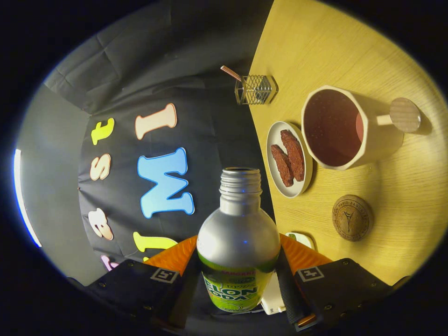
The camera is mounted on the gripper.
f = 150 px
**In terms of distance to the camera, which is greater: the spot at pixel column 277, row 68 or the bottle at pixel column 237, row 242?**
The spot at pixel column 277, row 68 is the more distant one.

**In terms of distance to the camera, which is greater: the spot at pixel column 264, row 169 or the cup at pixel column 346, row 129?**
The spot at pixel column 264, row 169 is the more distant one.

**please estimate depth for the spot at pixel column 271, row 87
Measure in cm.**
Its depth is about 32.9 centimetres.

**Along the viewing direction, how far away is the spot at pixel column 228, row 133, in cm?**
Around 66.4 centimetres.

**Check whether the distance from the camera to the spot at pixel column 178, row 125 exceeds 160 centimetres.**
nope

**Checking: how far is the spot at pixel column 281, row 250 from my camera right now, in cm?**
The camera is 9.7 centimetres from the spot at pixel column 281, row 250.

